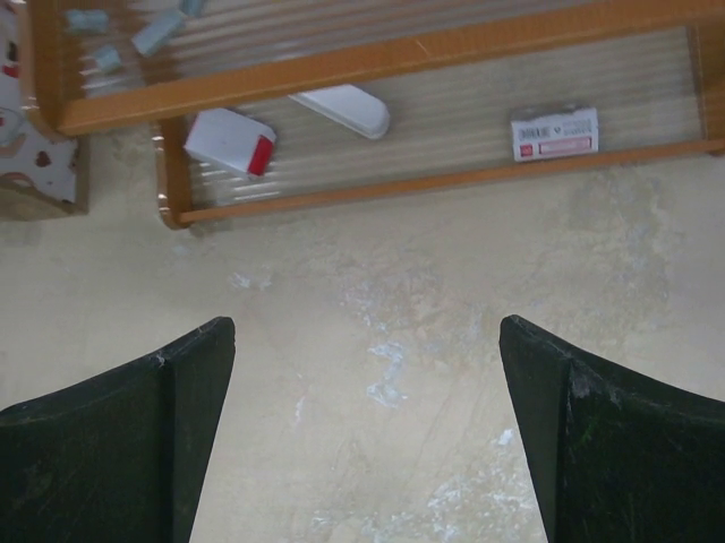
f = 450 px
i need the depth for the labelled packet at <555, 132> 37.0 cm
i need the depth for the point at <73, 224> 46.3 cm
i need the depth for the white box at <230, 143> 41.4 cm
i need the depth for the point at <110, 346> 45.0 cm
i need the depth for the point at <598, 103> 38.6 cm
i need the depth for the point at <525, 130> 37.4 cm
